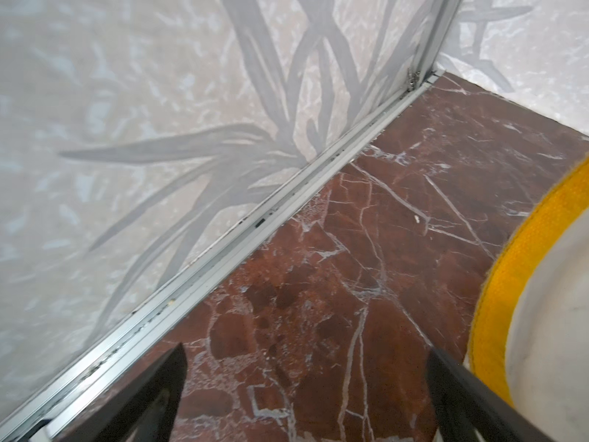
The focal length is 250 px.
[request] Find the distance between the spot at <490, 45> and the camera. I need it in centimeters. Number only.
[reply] 37.4
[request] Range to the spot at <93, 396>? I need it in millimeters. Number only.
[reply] 186
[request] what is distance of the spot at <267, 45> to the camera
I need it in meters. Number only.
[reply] 0.201
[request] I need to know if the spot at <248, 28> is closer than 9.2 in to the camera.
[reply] Yes.
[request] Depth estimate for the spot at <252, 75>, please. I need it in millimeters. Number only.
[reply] 207
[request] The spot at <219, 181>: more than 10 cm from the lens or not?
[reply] Yes.
